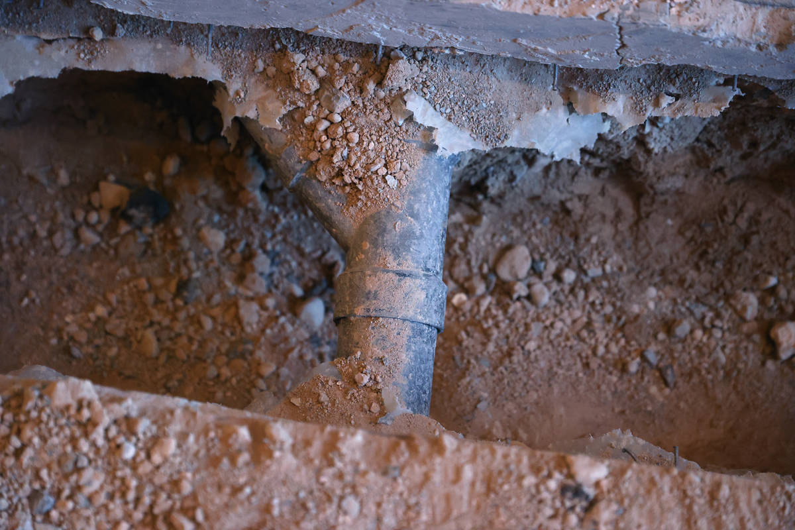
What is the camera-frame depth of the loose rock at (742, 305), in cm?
227.5
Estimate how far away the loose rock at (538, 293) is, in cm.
238.7
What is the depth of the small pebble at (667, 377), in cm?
226.4
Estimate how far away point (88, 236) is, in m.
2.273
